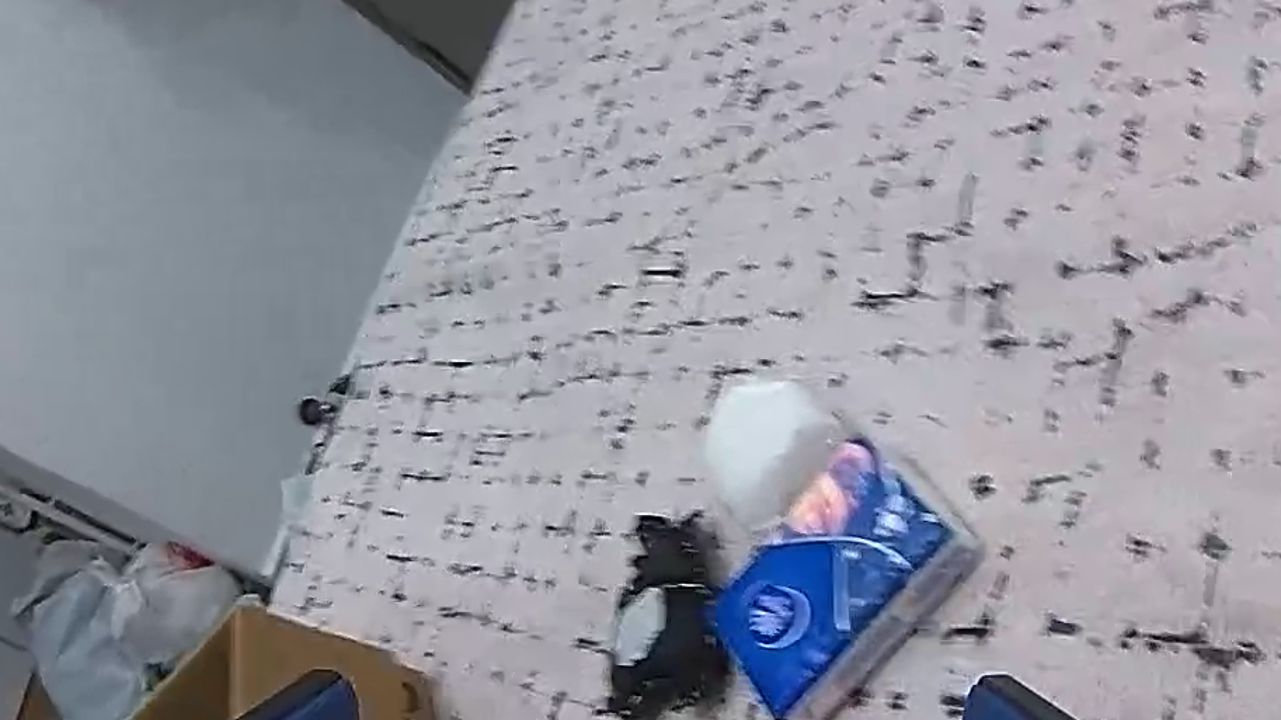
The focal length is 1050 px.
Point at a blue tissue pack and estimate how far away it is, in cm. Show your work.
Position in the image: (863, 555)
Endpoints: (747, 678), (924, 486)
Span in pixels = √((924 − 747)² + (678 − 486)²) = 261 px
Physical span ≈ 7.0 cm
Depth = focal length × physical span ÷ span in pixels = 1050 × 7.0 ÷ 261 = 28.2 cm
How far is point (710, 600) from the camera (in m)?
0.325
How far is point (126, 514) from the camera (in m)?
1.372
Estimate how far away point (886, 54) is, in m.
0.390
